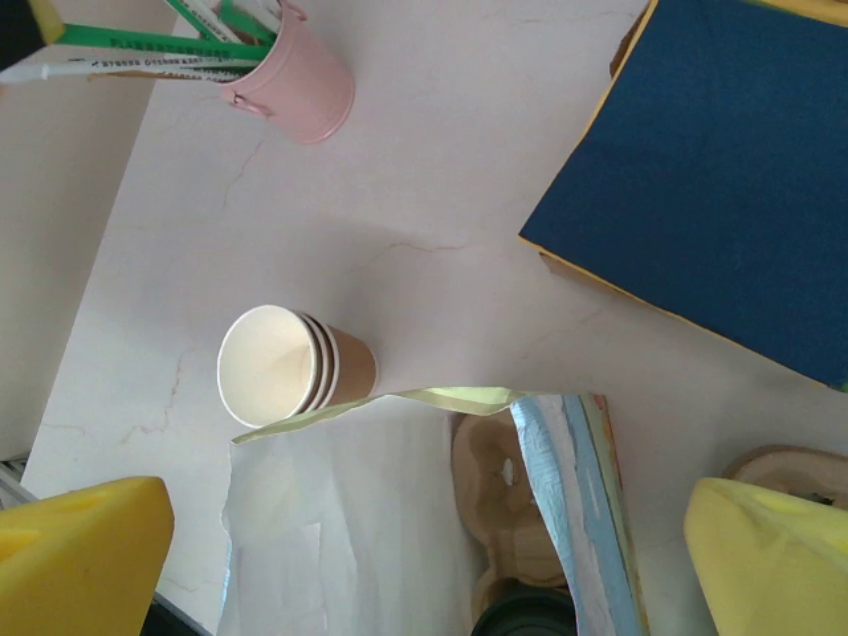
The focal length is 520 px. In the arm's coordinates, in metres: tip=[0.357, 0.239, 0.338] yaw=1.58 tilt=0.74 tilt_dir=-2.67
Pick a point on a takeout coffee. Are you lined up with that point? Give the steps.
Takeout coffee: pixel (530, 618)
Going straight down, the gripper lands at: (590, 434)
Gap right in the image ~ -0.027 m
Gap up in the image ~ -0.096 m
Image right, in the arm's axes = (cos(yaw), sin(yaw)) = (cos(1.58), sin(1.58)) = (-0.009, 1.000)
Image up, in the arm's axes = (-sin(yaw), cos(yaw)) = (-1.000, -0.009)
Move = gap right * image right + gap up * image up = -0.027 * (-0.009, 1.000) + (-0.096) * (-1.000, -0.009) = (0.096, -0.026) m
New position = tip + move = (0.357, 0.239) + (0.096, -0.026) = (0.453, 0.213) m
Distance to move = sqrt(0.096**2 + (-0.026)**2) = 0.099 m
Lined up (within 0.02 m)? 0.099 >= 0.02, so no
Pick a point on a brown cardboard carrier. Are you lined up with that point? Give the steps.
Brown cardboard carrier: pixel (493, 484)
Going straight down, the gripper lands at: (590, 434)
Gap right in the image ~ -0.069 m
Gap up in the image ~ -0.036 m
Image right, in the arm's axes = (cos(yaw), sin(yaw)) = (cos(1.58), sin(1.58)) = (-0.009, 1.000)
Image up, in the arm's axes = (-sin(yaw), cos(yaw)) = (-1.000, -0.009)
Move = gap right * image right + gap up * image up = -0.069 * (-0.009, 1.000) + (-0.036) * (-1.000, -0.009) = (0.037, -0.069) m
New position = tip + move = (0.357, 0.239) + (0.037, -0.069) = (0.394, 0.170) m
Distance to move = sqrt(0.037**2 + (-0.069)**2) = 0.078 m
Lined up (within 0.02 m)? 0.078 >= 0.02, so no
